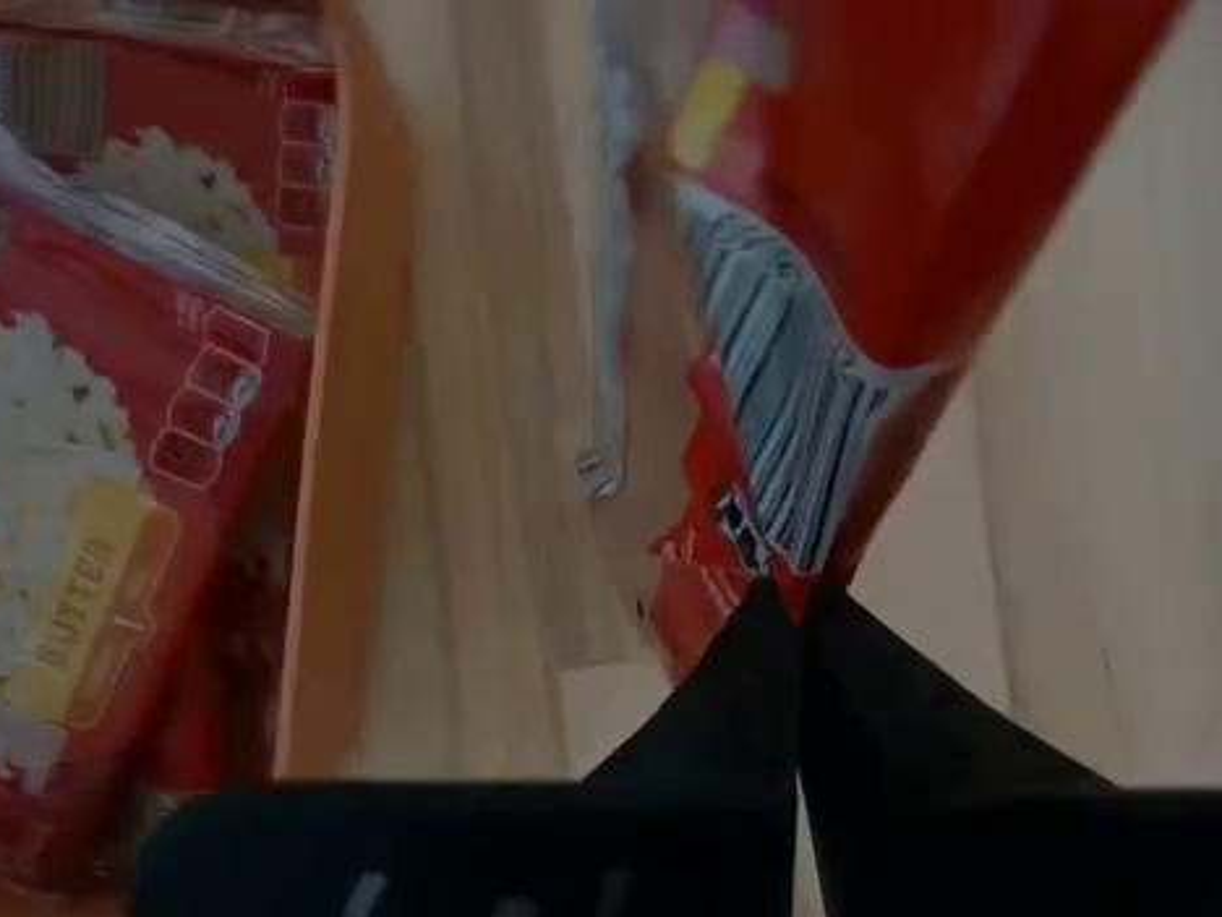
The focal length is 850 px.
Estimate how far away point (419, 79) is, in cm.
24.1
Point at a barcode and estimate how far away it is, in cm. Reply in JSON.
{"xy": [815, 395], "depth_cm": 9.6}
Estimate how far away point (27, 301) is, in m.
0.173
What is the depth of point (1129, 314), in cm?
25.0
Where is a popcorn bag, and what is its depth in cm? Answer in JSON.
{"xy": [97, 351], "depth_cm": 17.8}
